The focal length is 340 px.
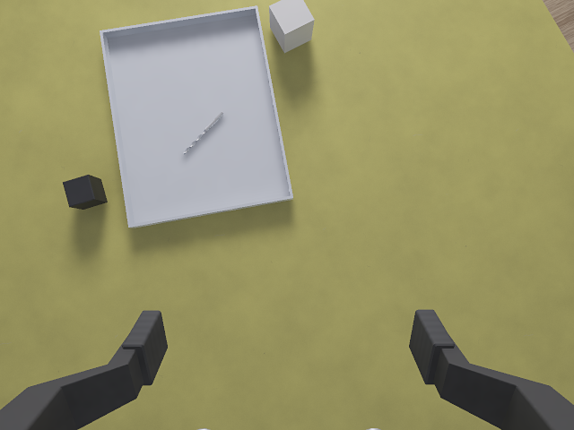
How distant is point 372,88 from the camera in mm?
367

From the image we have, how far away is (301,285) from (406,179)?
6.18 inches

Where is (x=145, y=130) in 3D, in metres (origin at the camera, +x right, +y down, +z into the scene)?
(-0.148, -0.089, 0.355)

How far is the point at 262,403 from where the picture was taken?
338 millimetres

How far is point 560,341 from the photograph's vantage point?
0.35 m

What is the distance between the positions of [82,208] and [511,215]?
1.456 ft

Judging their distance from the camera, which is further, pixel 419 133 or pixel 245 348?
pixel 419 133

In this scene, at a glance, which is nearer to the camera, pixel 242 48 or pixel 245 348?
pixel 245 348

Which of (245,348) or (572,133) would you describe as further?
(572,133)

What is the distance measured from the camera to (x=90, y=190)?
32.6 cm

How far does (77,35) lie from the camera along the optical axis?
365 mm

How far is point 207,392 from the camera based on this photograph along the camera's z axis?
1.107 feet

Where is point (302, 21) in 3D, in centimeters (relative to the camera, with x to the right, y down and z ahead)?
(1.6, -19.3, 33.7)

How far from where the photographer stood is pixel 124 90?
14.10 inches

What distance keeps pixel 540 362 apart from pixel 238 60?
44.4 centimetres

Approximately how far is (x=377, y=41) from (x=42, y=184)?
386 millimetres

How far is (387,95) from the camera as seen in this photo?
367 mm
